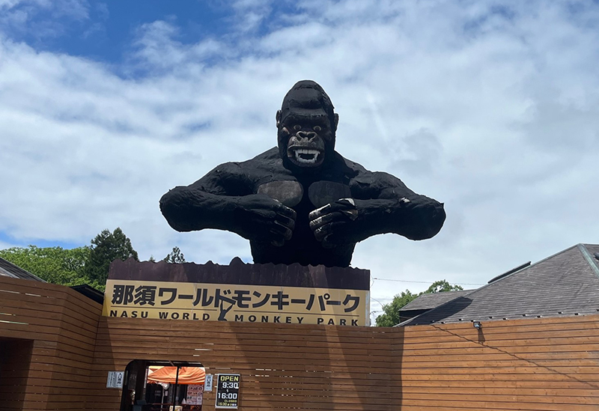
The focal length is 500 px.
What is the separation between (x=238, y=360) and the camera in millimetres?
9227

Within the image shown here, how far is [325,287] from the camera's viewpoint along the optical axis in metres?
9.98

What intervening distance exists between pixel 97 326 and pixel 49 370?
151 centimetres

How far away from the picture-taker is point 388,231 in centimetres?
1048

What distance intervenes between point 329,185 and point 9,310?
252 inches

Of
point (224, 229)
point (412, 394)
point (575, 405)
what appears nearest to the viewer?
point (575, 405)

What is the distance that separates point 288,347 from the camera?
9.29 meters

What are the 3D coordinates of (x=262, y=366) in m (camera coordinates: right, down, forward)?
(-0.68, 2.95, 9.19)

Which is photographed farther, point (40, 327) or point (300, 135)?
point (300, 135)

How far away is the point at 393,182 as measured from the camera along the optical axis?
11156 mm

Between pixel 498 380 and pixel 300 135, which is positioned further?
pixel 300 135

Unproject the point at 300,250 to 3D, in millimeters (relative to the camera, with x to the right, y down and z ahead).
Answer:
(25, 1000, 11172)

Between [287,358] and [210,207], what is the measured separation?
333cm

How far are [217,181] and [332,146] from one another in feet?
8.77

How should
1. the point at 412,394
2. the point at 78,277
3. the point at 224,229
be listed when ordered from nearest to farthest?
1. the point at 412,394
2. the point at 224,229
3. the point at 78,277

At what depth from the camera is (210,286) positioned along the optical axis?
32.8 feet

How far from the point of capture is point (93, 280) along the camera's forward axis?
36844mm

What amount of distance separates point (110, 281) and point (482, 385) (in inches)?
283

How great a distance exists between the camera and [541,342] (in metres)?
7.93

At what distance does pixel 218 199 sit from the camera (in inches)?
404

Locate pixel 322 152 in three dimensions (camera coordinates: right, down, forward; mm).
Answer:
(495, -1152, 10883)

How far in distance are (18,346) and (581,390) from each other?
347 inches

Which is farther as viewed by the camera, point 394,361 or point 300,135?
point 300,135
